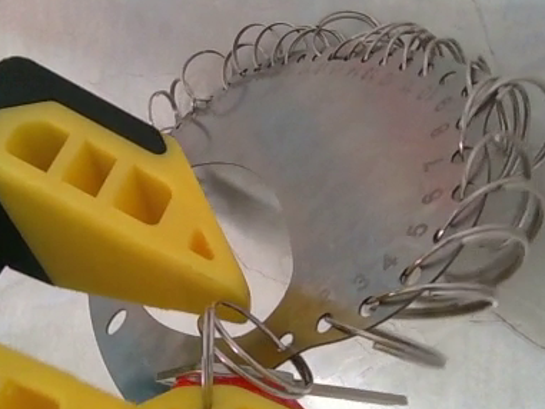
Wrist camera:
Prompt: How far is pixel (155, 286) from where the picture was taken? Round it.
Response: Approximately 12cm.

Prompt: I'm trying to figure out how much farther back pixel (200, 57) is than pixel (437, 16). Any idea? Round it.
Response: Pixel (200, 57) is farther by 7cm.

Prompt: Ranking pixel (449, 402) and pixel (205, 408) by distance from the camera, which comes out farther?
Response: The farther one is pixel (449, 402).

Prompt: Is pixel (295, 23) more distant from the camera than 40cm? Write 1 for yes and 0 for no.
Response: 0

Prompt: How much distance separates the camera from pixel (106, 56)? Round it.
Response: Looks like 31cm.

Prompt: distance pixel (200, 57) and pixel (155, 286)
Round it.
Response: My estimate is 16cm.

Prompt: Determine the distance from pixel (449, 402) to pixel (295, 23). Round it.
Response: Estimated: 14cm.

